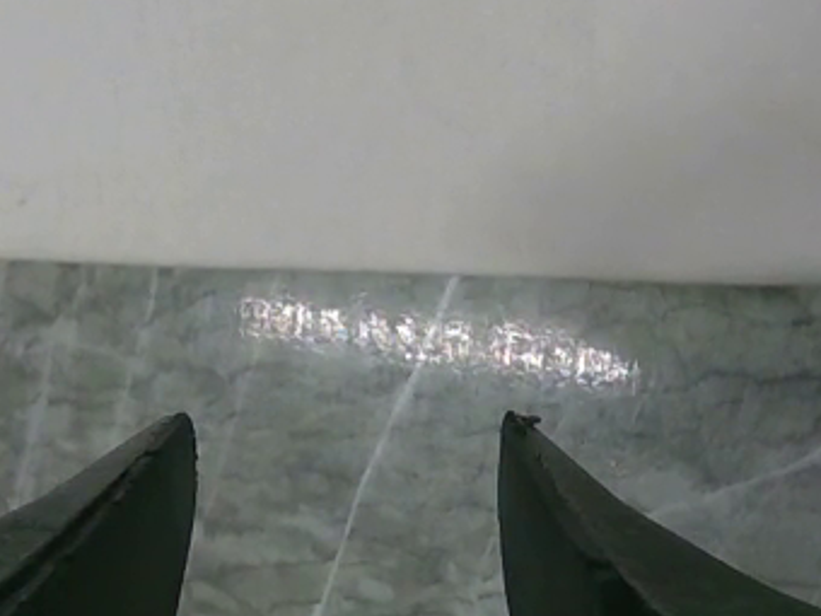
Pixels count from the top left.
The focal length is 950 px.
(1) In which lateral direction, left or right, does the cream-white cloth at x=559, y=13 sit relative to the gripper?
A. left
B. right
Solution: B.
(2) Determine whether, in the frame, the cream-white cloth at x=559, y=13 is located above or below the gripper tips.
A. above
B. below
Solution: A.
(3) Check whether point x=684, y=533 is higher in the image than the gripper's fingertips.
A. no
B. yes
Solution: A.
